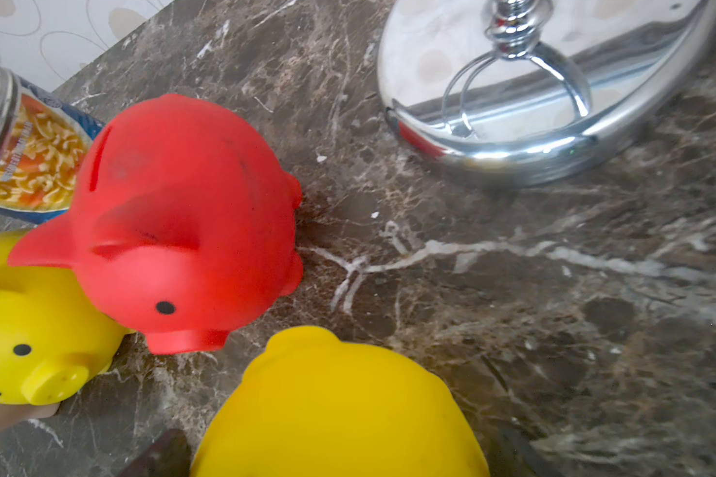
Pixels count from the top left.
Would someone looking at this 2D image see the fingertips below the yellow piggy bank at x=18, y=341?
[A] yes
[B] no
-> [A]
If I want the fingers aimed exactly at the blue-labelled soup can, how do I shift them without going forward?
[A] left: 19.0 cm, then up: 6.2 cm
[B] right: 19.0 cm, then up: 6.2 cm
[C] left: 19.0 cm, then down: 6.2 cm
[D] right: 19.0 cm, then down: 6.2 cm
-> [A]
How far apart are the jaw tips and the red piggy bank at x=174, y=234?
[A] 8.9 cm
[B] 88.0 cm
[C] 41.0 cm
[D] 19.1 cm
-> [A]
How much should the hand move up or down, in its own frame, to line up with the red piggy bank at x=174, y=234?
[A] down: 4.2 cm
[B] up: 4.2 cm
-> [B]
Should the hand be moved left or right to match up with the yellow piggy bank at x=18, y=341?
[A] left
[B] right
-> [A]
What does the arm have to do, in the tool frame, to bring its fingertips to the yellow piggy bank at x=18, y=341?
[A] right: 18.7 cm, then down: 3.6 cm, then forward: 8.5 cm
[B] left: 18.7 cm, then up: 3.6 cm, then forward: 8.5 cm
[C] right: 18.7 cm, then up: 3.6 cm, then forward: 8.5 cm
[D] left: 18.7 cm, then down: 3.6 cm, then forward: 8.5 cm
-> [D]
